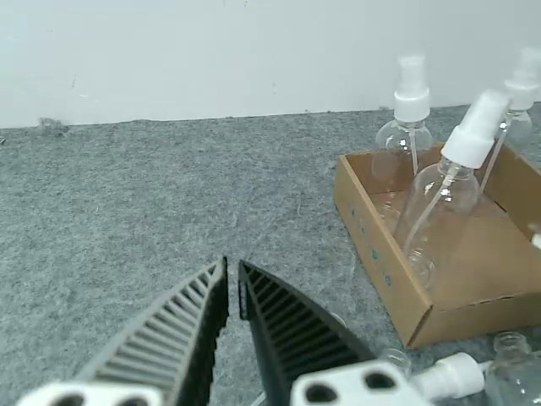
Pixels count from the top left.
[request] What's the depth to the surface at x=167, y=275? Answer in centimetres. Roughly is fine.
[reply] It's roughly 30 centimetres from the lens.
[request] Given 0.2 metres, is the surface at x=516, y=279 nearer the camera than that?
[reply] No.
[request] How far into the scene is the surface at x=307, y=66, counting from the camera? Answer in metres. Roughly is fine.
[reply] 0.45 metres from the camera.
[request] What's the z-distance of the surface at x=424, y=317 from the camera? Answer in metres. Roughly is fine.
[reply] The depth is 0.23 metres.
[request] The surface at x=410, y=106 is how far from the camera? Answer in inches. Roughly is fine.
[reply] Its depth is about 10 inches.
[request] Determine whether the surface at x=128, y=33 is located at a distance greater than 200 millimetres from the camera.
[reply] Yes.
